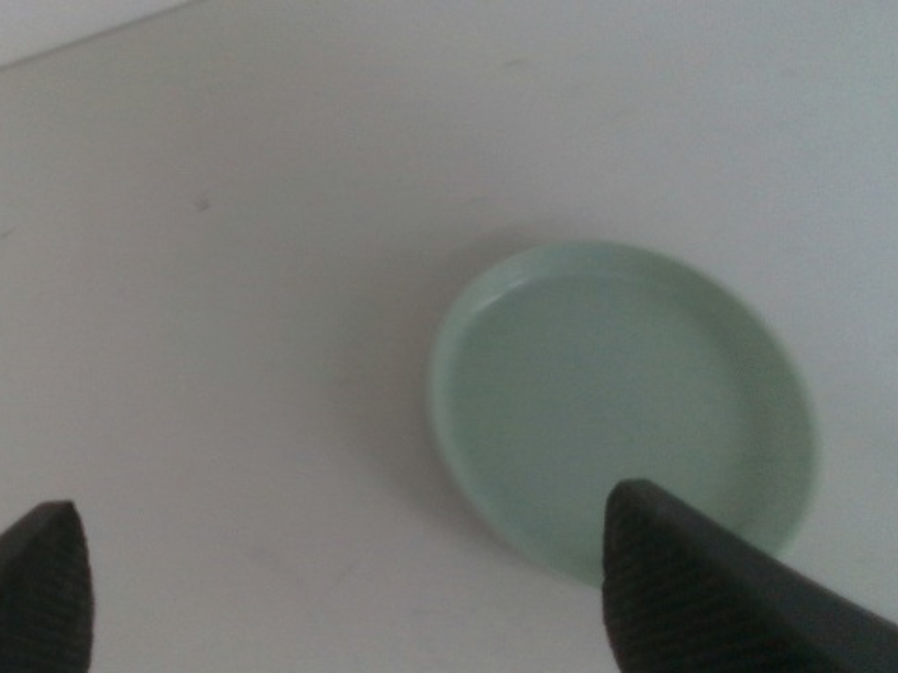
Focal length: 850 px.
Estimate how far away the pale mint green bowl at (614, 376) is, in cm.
46.6
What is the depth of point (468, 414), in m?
0.448
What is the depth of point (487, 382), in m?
0.456
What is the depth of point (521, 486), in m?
0.430
